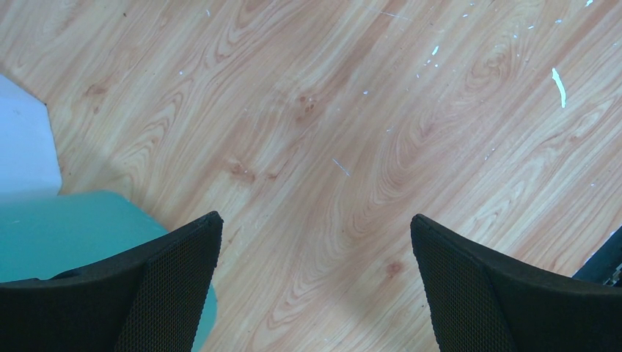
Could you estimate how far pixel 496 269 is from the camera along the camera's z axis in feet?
0.27

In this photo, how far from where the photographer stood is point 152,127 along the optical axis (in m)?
0.32

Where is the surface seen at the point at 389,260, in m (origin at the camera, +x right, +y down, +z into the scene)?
(0.067, 0.074, 0.288)

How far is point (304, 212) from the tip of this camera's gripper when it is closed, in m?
0.15

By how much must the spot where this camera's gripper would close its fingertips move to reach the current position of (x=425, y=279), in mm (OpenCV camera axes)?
(46, 23, -18)

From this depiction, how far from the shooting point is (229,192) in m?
0.31

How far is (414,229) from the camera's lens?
14.6 cm

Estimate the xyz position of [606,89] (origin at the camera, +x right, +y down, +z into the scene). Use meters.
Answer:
(0.239, -0.074, 0.258)

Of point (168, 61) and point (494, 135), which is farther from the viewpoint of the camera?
point (168, 61)

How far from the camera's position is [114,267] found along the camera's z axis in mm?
81

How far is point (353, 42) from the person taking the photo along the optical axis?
0.944 feet

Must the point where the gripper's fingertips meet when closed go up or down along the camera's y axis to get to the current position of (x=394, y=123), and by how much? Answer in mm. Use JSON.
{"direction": "up", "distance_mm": 68}

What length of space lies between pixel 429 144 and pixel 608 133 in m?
0.14

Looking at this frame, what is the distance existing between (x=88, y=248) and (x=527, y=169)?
0.36m

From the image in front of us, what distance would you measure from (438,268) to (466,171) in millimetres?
185

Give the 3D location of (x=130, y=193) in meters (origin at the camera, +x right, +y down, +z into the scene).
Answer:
(-0.193, 0.015, 0.325)

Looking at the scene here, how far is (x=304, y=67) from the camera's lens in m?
0.29

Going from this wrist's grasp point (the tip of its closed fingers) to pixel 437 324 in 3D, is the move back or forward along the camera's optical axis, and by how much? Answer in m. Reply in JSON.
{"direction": "back", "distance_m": 0.032}

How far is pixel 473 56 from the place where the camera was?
27.3 centimetres

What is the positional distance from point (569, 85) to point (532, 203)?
103 millimetres

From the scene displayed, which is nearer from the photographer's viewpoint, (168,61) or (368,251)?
(368,251)

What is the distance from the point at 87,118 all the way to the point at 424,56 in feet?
1.13

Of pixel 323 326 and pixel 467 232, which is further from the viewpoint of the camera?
pixel 323 326

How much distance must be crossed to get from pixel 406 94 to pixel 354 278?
0.17 metres

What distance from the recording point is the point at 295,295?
0.30 metres
